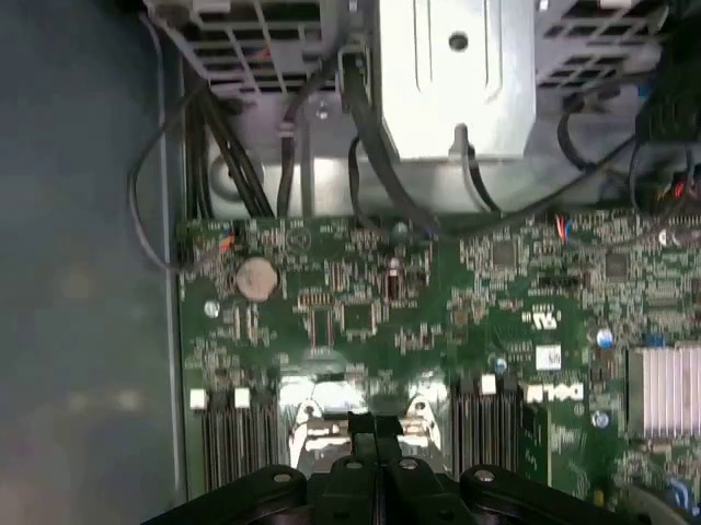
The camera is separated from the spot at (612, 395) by 22.2cm.
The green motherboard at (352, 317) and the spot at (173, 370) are 9.1cm apart.
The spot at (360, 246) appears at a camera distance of 21.7cm.
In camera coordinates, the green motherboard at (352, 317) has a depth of 21.8cm.
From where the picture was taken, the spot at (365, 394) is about 21.9cm away.
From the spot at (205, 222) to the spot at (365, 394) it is 11.8cm.
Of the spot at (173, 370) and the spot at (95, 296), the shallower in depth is the spot at (95, 296).
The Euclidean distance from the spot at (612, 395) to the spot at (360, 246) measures 15.2cm.
